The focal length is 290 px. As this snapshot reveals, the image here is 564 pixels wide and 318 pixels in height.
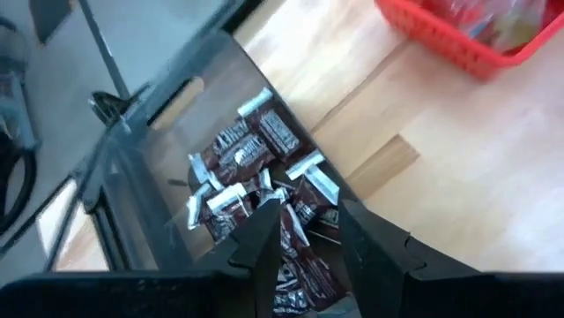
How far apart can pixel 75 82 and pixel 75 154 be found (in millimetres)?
533

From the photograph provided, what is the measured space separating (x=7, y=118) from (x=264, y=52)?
2839mm

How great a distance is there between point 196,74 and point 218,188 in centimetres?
8.8

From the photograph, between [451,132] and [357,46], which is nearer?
[451,132]

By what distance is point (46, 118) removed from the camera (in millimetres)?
2055

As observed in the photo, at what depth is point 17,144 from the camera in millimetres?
2106

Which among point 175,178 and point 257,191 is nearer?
point 257,191

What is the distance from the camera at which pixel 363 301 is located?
8.1 centimetres

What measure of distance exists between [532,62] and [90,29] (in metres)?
2.530

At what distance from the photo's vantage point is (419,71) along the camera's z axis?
0.203 m

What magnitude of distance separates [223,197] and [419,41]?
0.596ft

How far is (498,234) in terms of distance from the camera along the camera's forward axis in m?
0.168

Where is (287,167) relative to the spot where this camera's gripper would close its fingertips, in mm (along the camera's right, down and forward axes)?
(-8, -15, 100)

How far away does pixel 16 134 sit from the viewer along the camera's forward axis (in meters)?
2.125

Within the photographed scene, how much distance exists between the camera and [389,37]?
0.217m

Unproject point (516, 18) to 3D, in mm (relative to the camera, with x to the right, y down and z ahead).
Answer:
(116, -71, 141)

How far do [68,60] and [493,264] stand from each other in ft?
8.730

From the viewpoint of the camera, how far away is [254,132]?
0.228 m

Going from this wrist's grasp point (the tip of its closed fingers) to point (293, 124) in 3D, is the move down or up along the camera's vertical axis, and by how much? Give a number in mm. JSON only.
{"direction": "up", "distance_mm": 48}

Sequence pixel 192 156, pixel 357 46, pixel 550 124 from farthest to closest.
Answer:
pixel 192 156 → pixel 357 46 → pixel 550 124

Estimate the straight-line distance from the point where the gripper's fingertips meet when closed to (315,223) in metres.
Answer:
0.077

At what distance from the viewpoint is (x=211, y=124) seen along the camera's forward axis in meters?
0.271

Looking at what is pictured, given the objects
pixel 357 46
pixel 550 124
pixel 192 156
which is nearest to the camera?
pixel 550 124

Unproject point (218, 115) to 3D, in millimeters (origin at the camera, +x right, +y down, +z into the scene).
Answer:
(-63, -44, 271)

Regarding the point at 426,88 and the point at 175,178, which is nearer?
the point at 426,88

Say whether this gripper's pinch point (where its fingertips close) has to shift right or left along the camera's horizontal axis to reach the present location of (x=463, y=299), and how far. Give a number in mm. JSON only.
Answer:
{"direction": "right", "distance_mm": 17}

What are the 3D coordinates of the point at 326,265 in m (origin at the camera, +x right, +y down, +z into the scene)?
(0.025, 0.063, 0.172)
